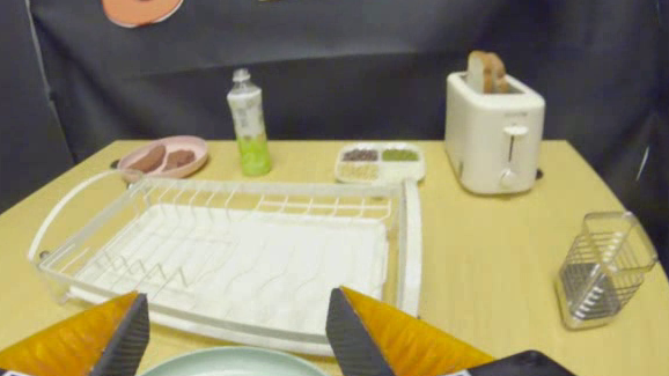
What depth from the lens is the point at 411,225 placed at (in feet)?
1.008

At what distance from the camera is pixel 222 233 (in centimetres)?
48.9

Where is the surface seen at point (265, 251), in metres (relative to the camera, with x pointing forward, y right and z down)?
(0.451, -0.082, 0.091)

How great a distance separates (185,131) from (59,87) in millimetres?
455

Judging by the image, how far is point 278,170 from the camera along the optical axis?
70.2 centimetres

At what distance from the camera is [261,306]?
36.4cm

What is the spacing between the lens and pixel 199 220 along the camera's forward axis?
1.692 ft

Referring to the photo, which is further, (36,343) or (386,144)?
(386,144)

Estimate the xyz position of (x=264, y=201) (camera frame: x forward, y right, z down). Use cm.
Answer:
(57.0, -10.7, 2.5)

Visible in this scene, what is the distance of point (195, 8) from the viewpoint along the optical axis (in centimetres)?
74.6

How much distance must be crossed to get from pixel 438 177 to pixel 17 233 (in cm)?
77.5

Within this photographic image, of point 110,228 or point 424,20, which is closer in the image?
point 110,228

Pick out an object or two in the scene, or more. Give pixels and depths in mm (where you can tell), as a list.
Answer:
- wooden table (499, 271): 417 mm
- cream toaster (493, 130): 505 mm
- small wire basket (607, 268)
- pink dish (173, 163): 700 mm
- white divided tray (379, 161): 704 mm
- white wire dish rack (233, 259)

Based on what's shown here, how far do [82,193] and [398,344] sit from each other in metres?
0.719

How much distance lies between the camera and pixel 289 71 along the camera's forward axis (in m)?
0.814

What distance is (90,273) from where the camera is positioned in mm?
398

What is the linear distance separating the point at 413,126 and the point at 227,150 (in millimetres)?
435

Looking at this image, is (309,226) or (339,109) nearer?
(309,226)
